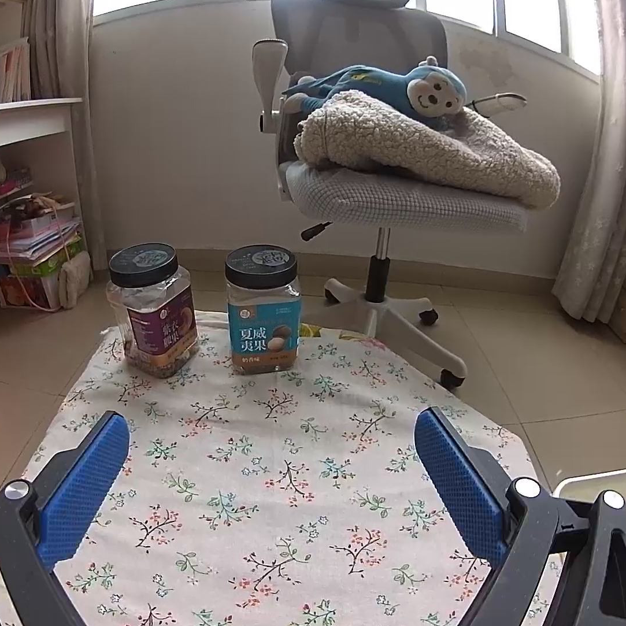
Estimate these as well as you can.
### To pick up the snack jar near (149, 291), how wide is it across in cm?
10.9 cm

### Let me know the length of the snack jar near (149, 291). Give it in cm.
18.7 cm

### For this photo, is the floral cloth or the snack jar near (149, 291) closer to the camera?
The floral cloth

